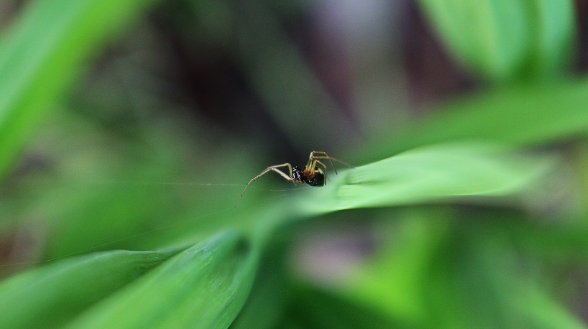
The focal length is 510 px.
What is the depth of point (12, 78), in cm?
7.6
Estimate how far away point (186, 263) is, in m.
0.053
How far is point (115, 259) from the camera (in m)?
0.053
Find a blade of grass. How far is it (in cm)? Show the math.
Location: (433, 179)
Endpoints: (290, 200), (555, 163)
Span in the image = sqrt((555 - 290)^2 + (200 - 163)^2) = 268 px
True span ≈ 3.2 cm
Depth = focal length * true span / span in the image = 510 * 3.2 / 268 = 6.1 cm
